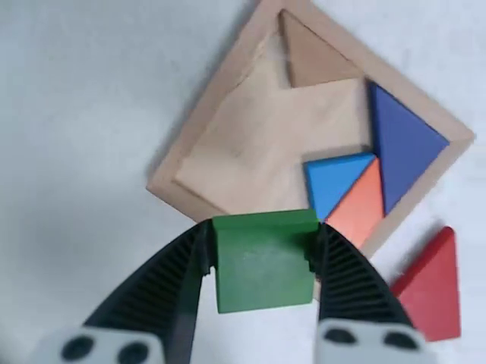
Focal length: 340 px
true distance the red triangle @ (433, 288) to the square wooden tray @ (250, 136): 13.1 centimetres
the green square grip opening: 3.6 centimetres
